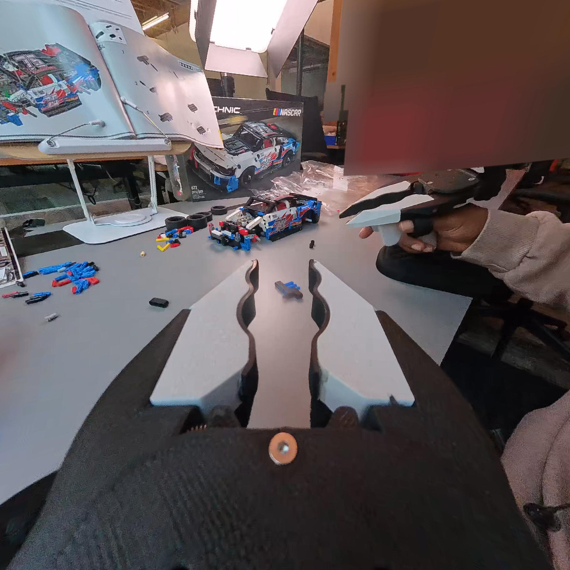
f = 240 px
Is the point at x=35, y=217 or is the point at x=42, y=369 the farther one from the camera? Use a full sentence. Answer: When the point at x=35, y=217 and the point at x=42, y=369 are compared by camera distance, the farther is the point at x=35, y=217.
Now find how far the point at x=14, y=205 is from the point at x=42, y=369. Reply in plain English. Answer: Straight-line distance, the point at x=42, y=369 to the point at x=14, y=205: 435 cm.
How far back from the lens is the point at x=295, y=37? Use a full sentence. Answer: The point at x=295, y=37 appears at a camera distance of 58 cm.
From this vantage point, how far off is the point at x=200, y=176? Use a full sentence. Answer: From where the picture was taken, the point at x=200, y=176 is about 71 cm away.
Camera-to-point at x=73, y=129 range? Use a full sentence. Answer: The point at x=73, y=129 appears at a camera distance of 41 cm.
what depth is the point at x=233, y=226 at
Use a full sentence. Answer: Relative to the camera, the point at x=233, y=226 sits at a depth of 46 cm.
